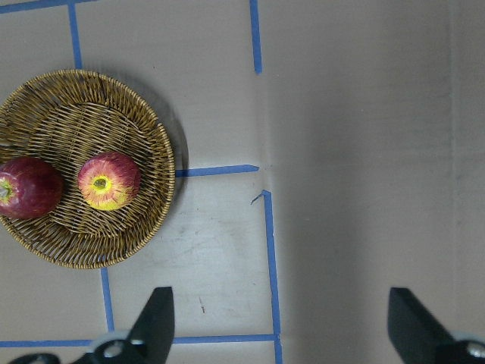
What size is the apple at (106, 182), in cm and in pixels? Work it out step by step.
Actual size ≈ 6.9 cm
Edges: (82, 194), (137, 167)
Apparent size = √((137 − 82)² + (194 − 167)²) = 61 px
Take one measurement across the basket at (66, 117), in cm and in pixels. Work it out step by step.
Actual size ≈ 24.8 cm
Edges: (87, 71), (87, 268)
Apparent size = 268 − 71 = 197 px
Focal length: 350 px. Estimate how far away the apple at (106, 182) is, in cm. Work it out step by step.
Distance = focal length × actual size / apparent size = 350 × 6.9 / 61 = 39.6 cm
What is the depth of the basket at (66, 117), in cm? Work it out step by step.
Distance = focal length × actual size / apparent size = 350 × 24.8 / 197 = 44.1 cm
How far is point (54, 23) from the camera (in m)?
0.458
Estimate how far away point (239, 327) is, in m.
0.485
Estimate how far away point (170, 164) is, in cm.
42.9
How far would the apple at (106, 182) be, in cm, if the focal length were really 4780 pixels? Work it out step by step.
Distance = focal length × actual size / apparent size = 4780 × 6.9 / 61 = 540.7 cm
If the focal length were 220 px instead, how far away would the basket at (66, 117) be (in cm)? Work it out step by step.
Distance = focal length × actual size / apparent size = 220 × 24.8 / 197 = 27.7 cm
